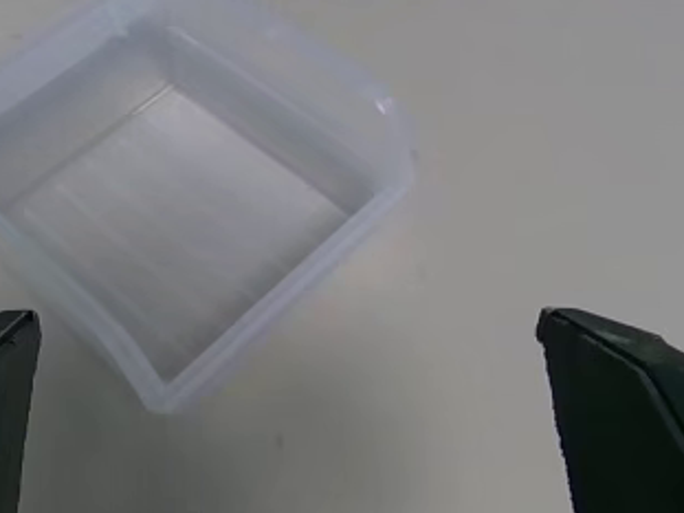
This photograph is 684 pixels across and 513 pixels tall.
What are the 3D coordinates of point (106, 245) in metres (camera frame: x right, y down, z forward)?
(-0.070, -0.003, 0.251)

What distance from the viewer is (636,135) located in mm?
286

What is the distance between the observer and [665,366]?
106 mm

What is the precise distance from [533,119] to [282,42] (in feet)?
0.279

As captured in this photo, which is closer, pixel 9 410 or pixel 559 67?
pixel 9 410

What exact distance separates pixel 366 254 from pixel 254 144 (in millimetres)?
54

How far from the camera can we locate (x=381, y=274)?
0.251 metres

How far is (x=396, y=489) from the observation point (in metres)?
0.214

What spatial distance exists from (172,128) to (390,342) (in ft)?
0.339

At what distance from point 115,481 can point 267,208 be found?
93 millimetres

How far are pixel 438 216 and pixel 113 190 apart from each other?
99 mm

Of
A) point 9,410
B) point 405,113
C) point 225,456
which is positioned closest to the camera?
point 9,410

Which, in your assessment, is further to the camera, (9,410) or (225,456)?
(225,456)

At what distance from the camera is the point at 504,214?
0.869ft

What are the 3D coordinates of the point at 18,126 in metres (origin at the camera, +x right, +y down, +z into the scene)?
(-0.105, -0.042, 0.274)

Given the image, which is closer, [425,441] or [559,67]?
[425,441]

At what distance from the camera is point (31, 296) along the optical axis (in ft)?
0.798

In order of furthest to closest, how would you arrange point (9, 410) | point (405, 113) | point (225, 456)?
point (405, 113)
point (225, 456)
point (9, 410)

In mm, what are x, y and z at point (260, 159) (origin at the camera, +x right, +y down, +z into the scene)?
(-26, -30, 274)

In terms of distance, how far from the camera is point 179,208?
0.261 metres

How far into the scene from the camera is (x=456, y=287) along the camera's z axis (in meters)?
0.249

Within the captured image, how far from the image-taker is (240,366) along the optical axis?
0.760 feet

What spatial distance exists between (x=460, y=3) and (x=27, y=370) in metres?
0.248
